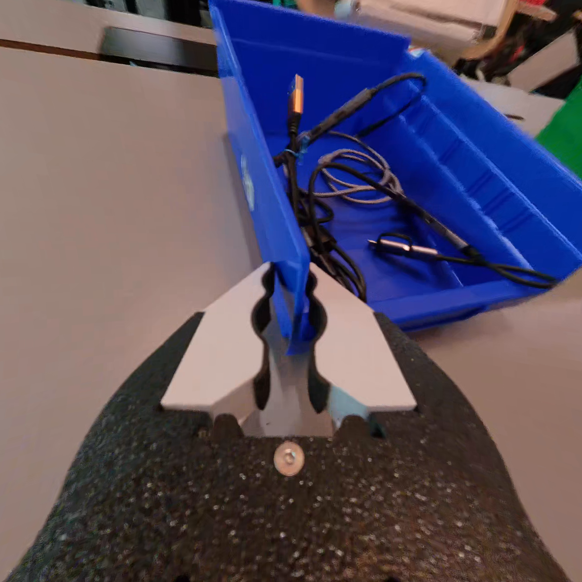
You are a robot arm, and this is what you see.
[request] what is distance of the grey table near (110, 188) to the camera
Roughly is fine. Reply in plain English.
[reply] In camera coordinates, the grey table near (110, 188) has a depth of 21 centimetres.
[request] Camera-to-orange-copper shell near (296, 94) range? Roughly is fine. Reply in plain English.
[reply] The camera depth at the orange-copper shell near (296, 94) is 17 centimetres.
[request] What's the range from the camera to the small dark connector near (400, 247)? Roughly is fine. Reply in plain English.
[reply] The picture puts the small dark connector near (400, 247) at a depth of 22 centimetres.
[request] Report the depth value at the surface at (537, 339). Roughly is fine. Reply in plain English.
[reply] The range from the camera to the surface at (537, 339) is 22 centimetres.
